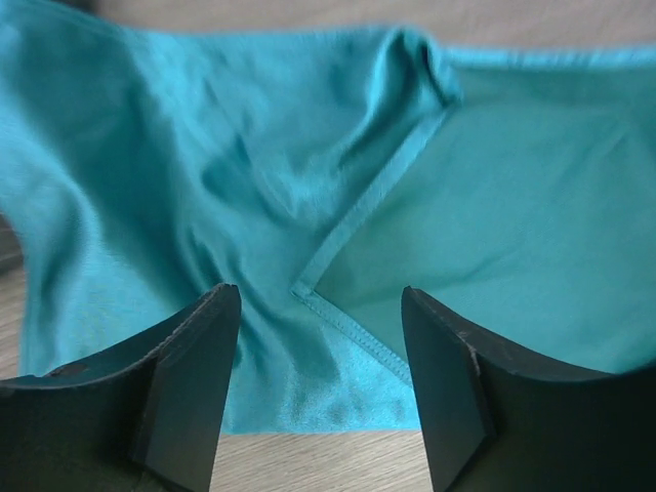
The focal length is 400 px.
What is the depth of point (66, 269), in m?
0.17
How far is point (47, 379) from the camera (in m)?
0.06
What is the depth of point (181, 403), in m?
0.09
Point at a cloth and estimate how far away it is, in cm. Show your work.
Position in the image: (324, 171)
Edge pixels: (328, 31), (328, 431)
Size in pixels = 431 - 31 = 400 px
True size: about 20.4 cm
Depth = focal length * true size / size in pixels = 400 * 20.4 / 400 = 20.4 cm
